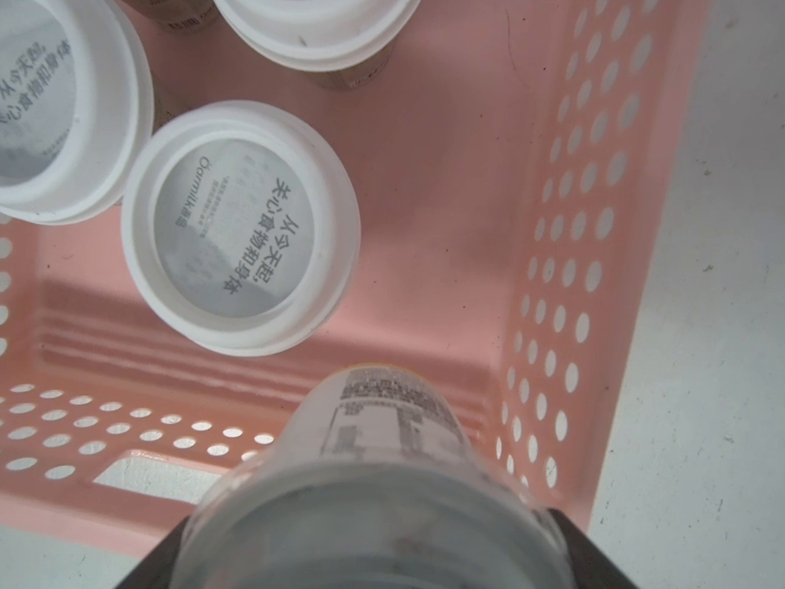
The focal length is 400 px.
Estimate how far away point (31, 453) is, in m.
0.155
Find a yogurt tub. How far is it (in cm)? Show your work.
Position in the image: (240, 209)
Edges: (128, 181), (351, 273)
Apparent size = √((351 - 128)² + (273 - 181)²) = 241 px
Actual size ≈ 7.3 cm
Distance from the camera = focal length × actual size / apparent size = 400 × 7.3 / 241 = 12.1 cm
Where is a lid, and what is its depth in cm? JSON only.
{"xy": [27, 88], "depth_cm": 12.5}
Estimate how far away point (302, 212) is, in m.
0.119
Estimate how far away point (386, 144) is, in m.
0.187
